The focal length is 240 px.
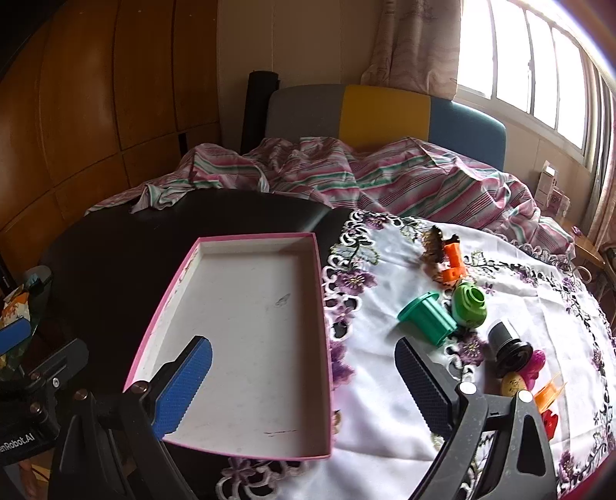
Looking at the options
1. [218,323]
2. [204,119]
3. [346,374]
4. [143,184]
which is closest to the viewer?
[346,374]

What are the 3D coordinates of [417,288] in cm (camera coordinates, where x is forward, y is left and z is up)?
(31.9, -16.9, -2.9)

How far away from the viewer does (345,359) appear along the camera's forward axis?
0.754 ft

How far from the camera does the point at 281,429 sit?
170mm

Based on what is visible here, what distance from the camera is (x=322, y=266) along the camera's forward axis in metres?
0.349

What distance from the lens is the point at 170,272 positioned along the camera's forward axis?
0.349 meters

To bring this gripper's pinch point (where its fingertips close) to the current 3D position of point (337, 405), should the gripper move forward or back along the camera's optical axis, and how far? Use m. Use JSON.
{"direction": "forward", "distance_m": 0.060}

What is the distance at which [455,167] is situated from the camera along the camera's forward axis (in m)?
0.538

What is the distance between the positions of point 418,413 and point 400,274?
0.213 metres

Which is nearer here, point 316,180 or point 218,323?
point 218,323

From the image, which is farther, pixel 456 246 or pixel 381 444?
pixel 456 246

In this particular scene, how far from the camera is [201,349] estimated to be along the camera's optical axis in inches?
3.91

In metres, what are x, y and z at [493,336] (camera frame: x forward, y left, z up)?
(0.219, -0.244, -0.086)

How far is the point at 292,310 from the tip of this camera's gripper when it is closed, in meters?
0.151

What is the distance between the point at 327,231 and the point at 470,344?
0.307 metres

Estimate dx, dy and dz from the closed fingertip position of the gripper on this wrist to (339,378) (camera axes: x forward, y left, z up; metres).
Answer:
(0.084, -0.035, -0.071)

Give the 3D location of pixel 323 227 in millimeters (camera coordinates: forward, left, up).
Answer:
(448, -40, 80)

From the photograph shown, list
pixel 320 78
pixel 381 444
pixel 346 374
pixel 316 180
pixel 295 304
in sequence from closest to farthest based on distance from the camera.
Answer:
pixel 381 444
pixel 346 374
pixel 295 304
pixel 316 180
pixel 320 78

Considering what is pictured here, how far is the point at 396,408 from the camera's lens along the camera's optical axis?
0.608ft

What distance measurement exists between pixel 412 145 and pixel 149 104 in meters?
1.228

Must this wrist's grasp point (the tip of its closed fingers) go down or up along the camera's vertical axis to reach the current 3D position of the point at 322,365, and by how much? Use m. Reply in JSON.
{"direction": "down", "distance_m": 0.056}

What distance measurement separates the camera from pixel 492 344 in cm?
21.7

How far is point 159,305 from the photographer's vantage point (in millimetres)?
244

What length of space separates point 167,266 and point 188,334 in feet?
0.563

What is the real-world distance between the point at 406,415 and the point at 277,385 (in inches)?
5.11

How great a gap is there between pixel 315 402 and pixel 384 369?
8.2cm

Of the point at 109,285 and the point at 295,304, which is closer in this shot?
the point at 295,304
